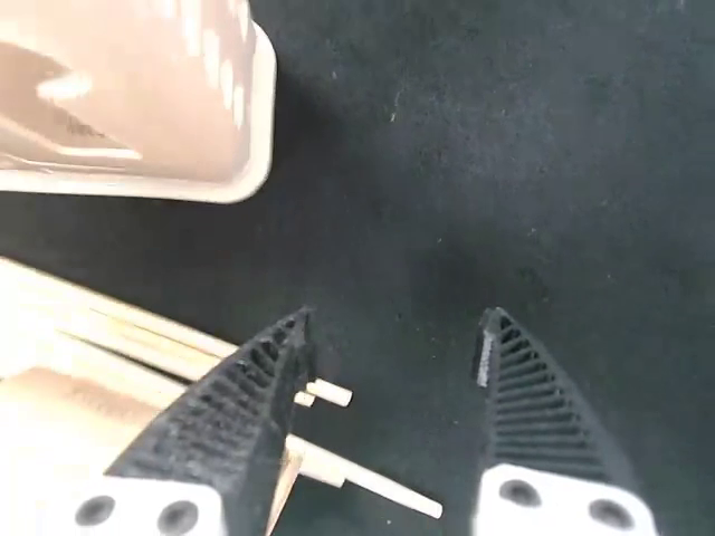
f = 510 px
**Question:** I want to know how far the surface at column 609, row 417 is from the camera. (Unit: cm) Number only.
**Answer:** 18.8

**Question:** So how much further back is the surface at column 566, row 321 than the surface at column 508, row 350, then, in cm? Number only.
**Answer:** 7.6

**Question:** Checking: how far is the surface at column 186, row 38 from my camera right now, in cm? Number only.
**Answer:** 10.5

**Question:** Tell me the distance from the viewpoint to the surface at column 155, row 377. (Unit: cm) Number only.
**Answer:** 18.8

**Question:** depth of the surface at column 297, row 493
(Unit: cm) Number only.
**Answer:** 18.8

**Question:** What distance is the surface at column 415, row 510 from the camera at, in cm? Number only.
**Answer:** 18.8

**Question:** Measure how far the surface at column 186, row 38 and the surface at column 508, row 350 are from each other. (Unit: cm) Number only.
**Answer:** 9.6

